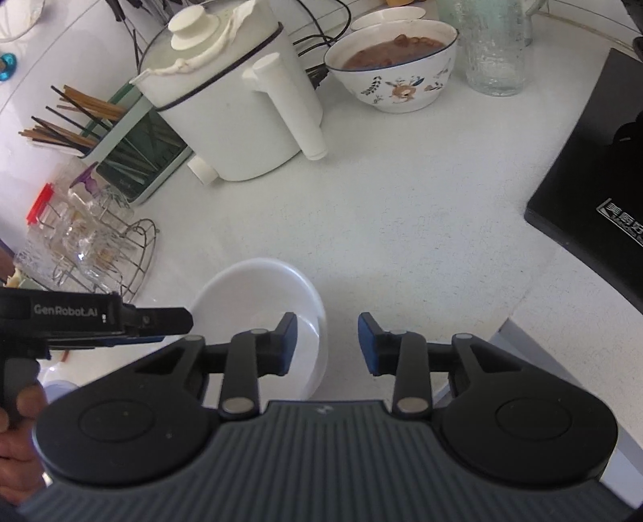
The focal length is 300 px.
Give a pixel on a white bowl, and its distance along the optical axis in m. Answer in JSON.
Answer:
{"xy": [257, 305], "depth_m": 0.222}

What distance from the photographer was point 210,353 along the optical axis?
8.7cm

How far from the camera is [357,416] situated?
0.05 m

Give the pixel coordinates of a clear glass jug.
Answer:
(494, 52)

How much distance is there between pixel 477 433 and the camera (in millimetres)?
43

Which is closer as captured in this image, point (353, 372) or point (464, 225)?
point (353, 372)

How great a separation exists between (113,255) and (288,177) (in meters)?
0.23

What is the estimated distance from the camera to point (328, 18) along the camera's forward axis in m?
0.52

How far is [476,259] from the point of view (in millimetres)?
192

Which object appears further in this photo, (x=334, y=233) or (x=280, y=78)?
(x=334, y=233)

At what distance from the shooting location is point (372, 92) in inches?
10.36

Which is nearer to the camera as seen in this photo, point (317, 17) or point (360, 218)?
point (360, 218)

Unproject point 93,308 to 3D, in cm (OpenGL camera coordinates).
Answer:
(-12.1, -3.1, -11.8)

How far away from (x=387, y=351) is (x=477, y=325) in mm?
109

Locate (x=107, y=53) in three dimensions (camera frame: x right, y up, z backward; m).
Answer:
(-0.387, 0.346, -0.328)

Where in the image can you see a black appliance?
[595, 173]

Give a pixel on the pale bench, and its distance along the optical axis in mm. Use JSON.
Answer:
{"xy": [402, 217], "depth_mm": 234}

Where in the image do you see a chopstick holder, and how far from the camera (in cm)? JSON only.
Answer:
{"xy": [133, 161], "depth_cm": 39.6}

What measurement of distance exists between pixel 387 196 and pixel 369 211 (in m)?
0.02

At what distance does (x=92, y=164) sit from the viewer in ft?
1.05

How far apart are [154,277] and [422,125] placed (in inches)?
14.00

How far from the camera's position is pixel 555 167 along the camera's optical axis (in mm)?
186

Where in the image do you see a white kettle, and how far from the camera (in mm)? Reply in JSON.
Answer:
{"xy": [241, 117], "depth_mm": 262}
